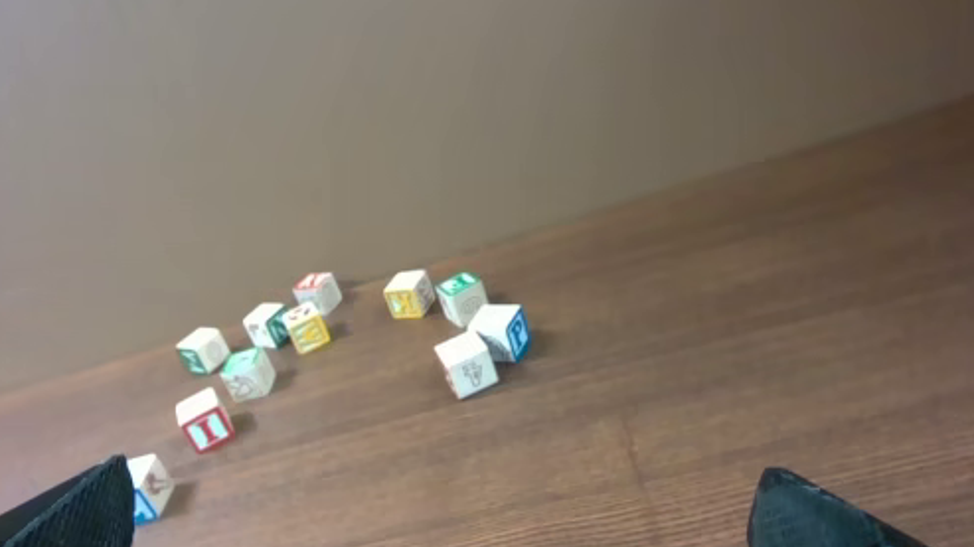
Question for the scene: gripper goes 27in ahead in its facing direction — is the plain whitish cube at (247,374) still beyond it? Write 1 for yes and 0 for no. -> 0
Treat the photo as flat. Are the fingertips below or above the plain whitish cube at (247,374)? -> In the photo, the fingertips are below the plain whitish cube at (247,374).
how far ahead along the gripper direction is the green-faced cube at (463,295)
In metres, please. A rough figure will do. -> Ignoring sideways offset, the green-faced cube at (463,295) is ahead of the fingertips along the approach axis by 0.37m.
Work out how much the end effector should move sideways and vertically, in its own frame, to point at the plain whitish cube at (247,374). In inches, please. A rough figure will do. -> Aligning the claw with the plain whitish cube at (247,374) in the gripper frame takes 6in to the left and 9in down.
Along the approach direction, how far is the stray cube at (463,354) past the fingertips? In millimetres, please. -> Only counting the approach direction, the stray cube at (463,354) is forward of the fingertip plane by 287mm.
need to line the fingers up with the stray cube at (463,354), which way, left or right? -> The stray cube at (463,354) is positioned to the gripper's right.
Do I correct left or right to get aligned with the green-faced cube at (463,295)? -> Measured against the claw, the green-faced cube at (463,295) lies right.
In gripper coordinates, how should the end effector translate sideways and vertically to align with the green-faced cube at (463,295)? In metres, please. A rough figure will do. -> To center the green-faced cube at (463,295) on the tool axis, the gripper moves 0.01m to the right and 0.16m down.
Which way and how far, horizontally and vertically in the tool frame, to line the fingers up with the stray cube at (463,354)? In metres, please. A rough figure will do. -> Aligning the claw with the stray cube at (463,354) in the tool frame takes 0.01m to the right and 0.16m down.
